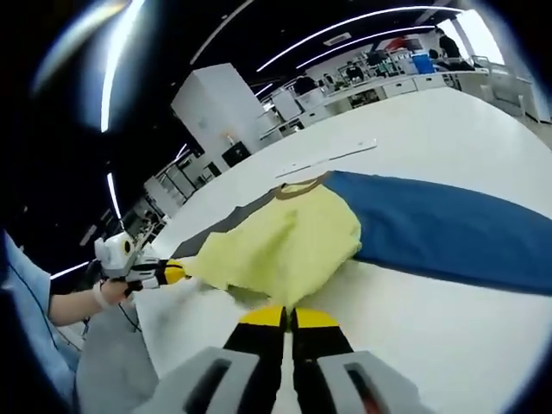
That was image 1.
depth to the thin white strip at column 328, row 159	41.2 centimetres
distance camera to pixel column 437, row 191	16.0 centimetres
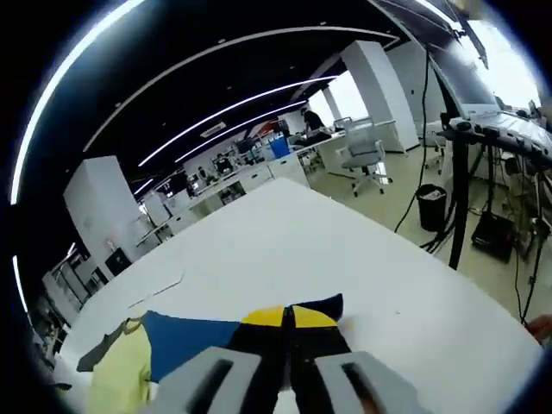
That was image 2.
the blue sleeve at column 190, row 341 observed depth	20.1 centimetres
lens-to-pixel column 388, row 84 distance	243.3 centimetres
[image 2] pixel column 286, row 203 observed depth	55.2 centimetres
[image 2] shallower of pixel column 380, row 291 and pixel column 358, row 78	Pixel column 380, row 291
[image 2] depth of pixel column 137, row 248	211.5 centimetres
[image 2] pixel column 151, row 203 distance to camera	197.9 centimetres
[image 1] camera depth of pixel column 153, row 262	28.6 centimetres
